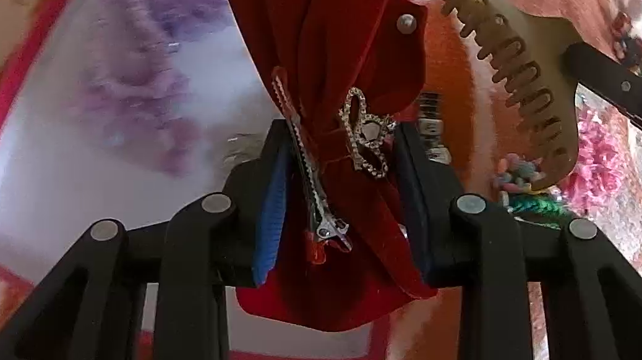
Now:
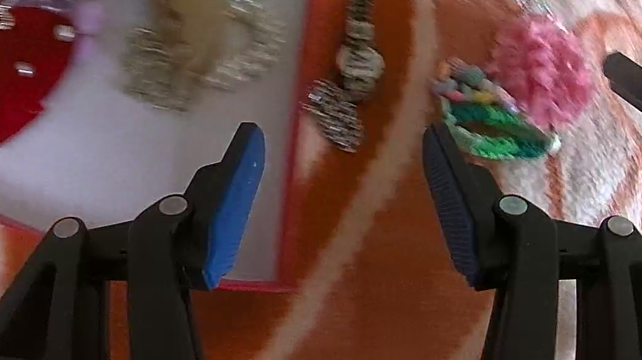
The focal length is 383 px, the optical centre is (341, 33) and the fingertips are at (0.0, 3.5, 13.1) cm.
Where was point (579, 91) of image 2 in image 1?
[610, 178]
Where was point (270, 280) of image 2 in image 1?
[363, 356]
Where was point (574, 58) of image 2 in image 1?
[608, 149]
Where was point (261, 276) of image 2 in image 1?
[358, 353]
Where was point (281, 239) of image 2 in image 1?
[372, 321]
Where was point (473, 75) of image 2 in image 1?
[526, 168]
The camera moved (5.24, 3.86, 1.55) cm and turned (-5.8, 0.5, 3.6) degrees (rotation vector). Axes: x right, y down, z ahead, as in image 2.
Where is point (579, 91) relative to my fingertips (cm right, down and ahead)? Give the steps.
In image 1: (610, 178)
Lens distortion: too large to triangulate
Depth ≈ 23.1 cm
Right of the camera ≈ 16.8 cm
Down from the camera ≈ 4.1 cm
Offset = (right, down, depth) - fingertips = (16.8, 4.1, 23.1) - (0.0, 3.5, 13.1) = (16.8, 0.6, 10.0) cm
Is that point where the fingertips would close? no
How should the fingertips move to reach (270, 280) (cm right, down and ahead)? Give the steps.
In image 1: (363, 356)
Lens distortion: too large to triangulate
Depth ≈ 14.3 cm
Right of the camera ≈ -3.2 cm
Down from the camera ≈ 11.1 cm
Offset = (right, down, depth) - fingertips = (-3.2, 11.1, 14.3) - (0.0, 3.5, 13.1) = (-3.2, 7.6, 1.2) cm
Is that point where the fingertips would close? no
